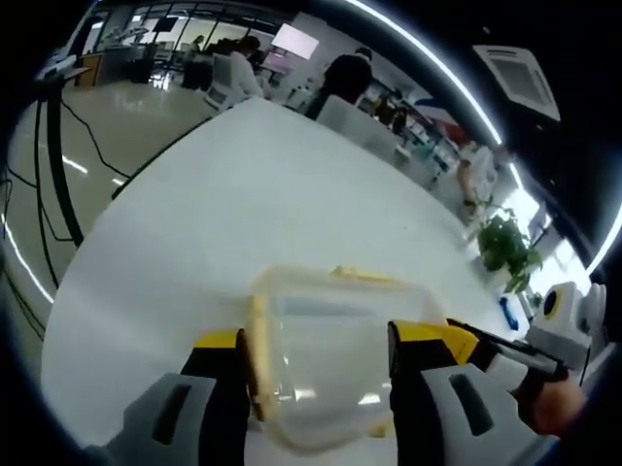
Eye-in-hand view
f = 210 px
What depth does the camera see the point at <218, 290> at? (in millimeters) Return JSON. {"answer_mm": 157}
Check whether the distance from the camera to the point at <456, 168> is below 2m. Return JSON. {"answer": true}
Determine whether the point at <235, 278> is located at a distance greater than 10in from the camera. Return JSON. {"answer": false}
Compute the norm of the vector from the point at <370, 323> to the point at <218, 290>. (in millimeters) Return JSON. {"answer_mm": 162}
